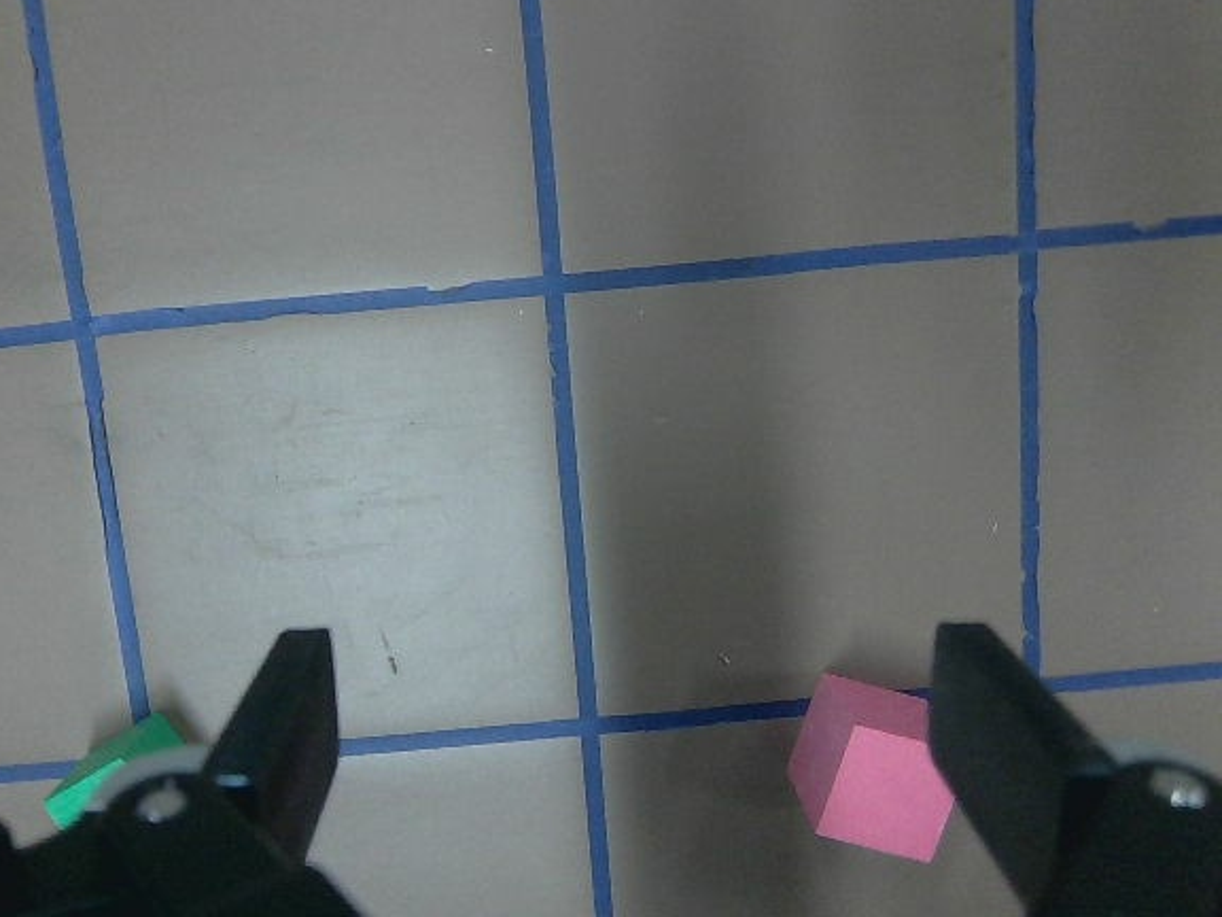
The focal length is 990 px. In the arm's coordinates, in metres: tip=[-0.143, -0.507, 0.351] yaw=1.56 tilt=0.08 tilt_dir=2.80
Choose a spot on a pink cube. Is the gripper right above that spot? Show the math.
Pink cube: at (870, 788)
Spot straight below the gripper: (580, 390)
Offset right in the image ≈ 0.137 m
Offset up in the image ≈ -0.194 m
Image right, in the arm's axes = (cos(yaw), sin(yaw)) = (cos(1.56), sin(1.56)) = (0.011, 1.000)
Image up, in the arm's axes = (-sin(yaw), cos(yaw)) = (-1.000, 0.011)
Move = offset right × image right + offset up × image up = 0.137 × (0.011, 1.000) + (-0.194) × (-1.000, 0.011) = (0.196, 0.135) m
Goal = tip + move = (-0.143, -0.507) + (0.196, 0.135) = (0.053, -0.372) m
Distance to move = √(0.196² + 0.135²) = 0.238 m
Lined up (within 0.02 m)? 0.238 ≥ 0.02, so no
